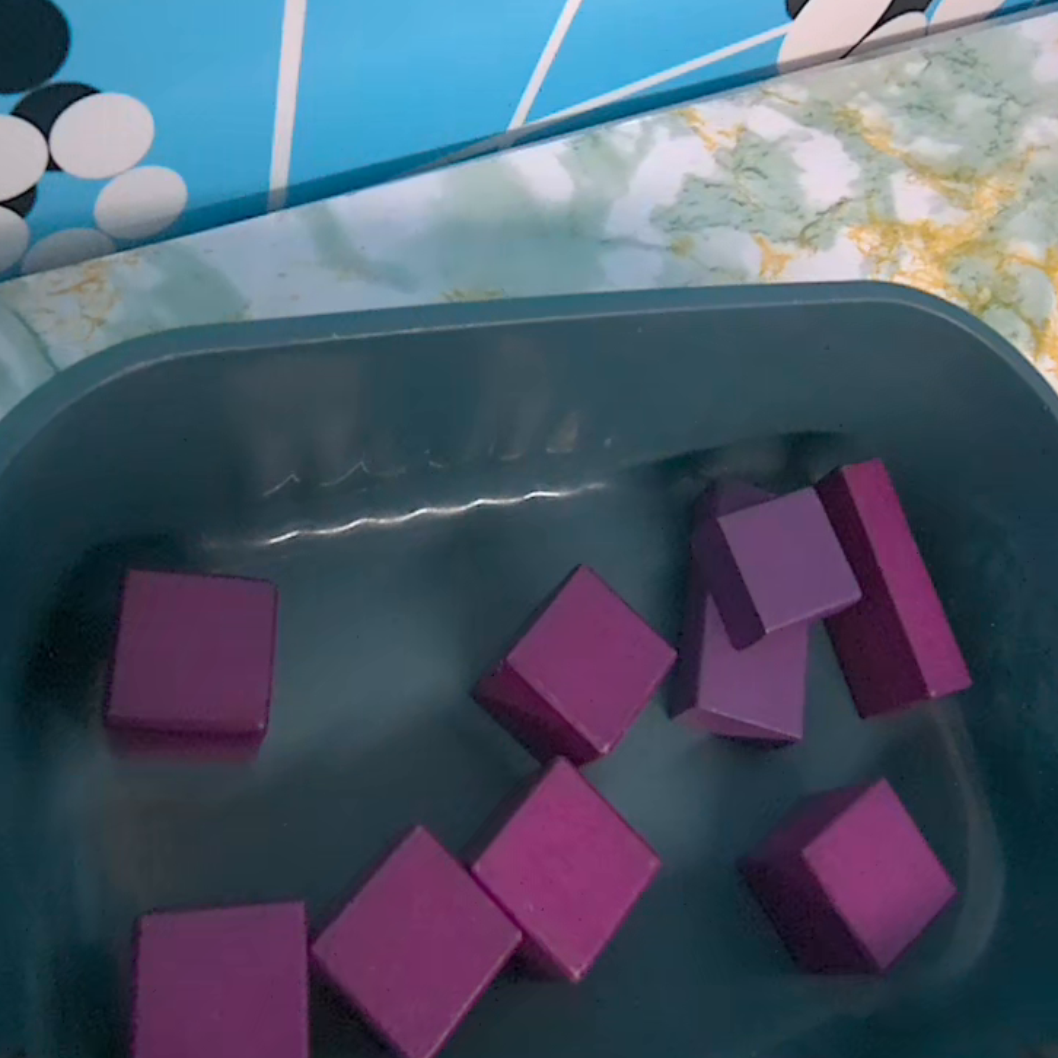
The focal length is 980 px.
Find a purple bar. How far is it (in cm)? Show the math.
Position in the image: (421, 937)
Edge pixels: (356, 893), (477, 999)
Size in the image = √((477 - 356)² + (999 - 893)²) = 161 px
True size ≈ 2.9 cm
Distance = focal length · true size / size in the image = 980 · 2.9 / 161 = 17.7 cm
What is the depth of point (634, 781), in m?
0.24
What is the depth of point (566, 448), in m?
0.24
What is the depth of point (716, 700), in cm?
23.5
